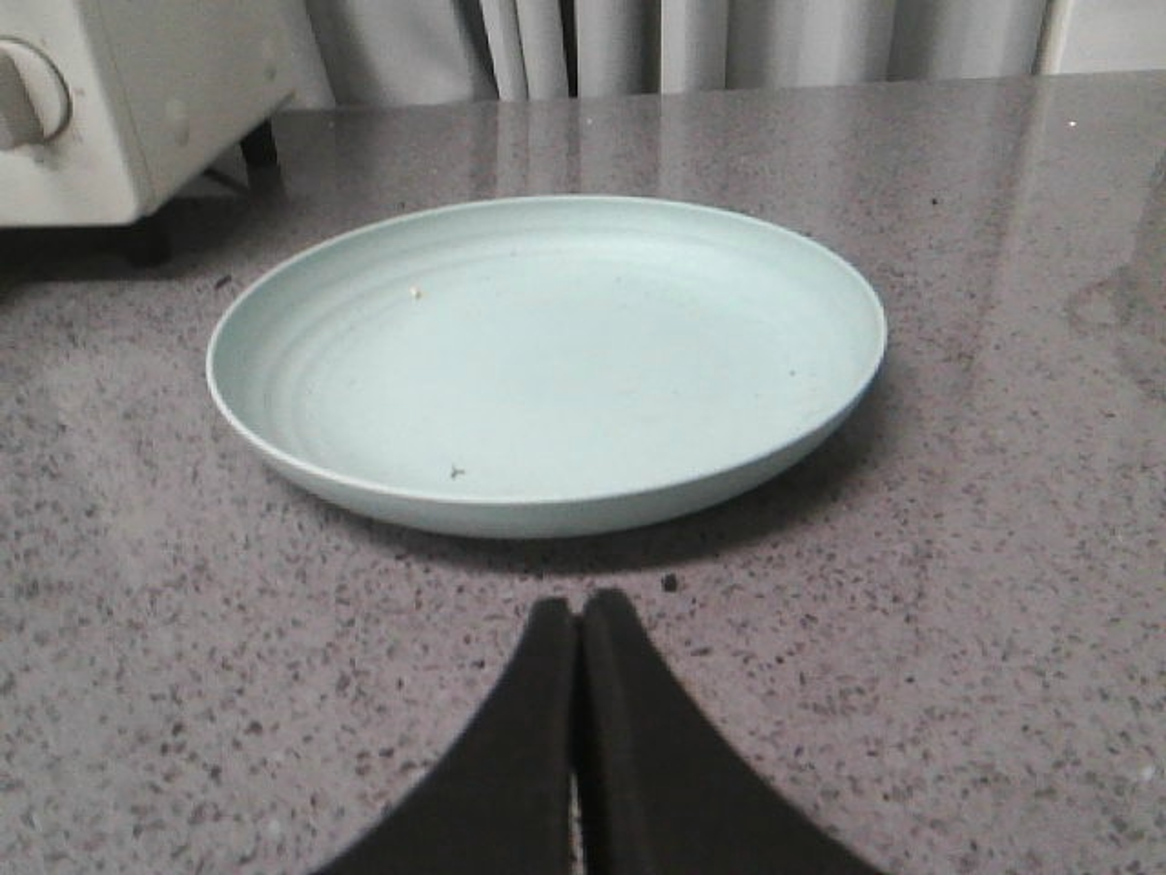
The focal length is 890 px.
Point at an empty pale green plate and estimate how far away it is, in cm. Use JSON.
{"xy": [549, 356], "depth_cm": 29.4}
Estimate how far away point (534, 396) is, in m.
0.273
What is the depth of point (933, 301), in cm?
32.7
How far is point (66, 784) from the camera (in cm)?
16.7
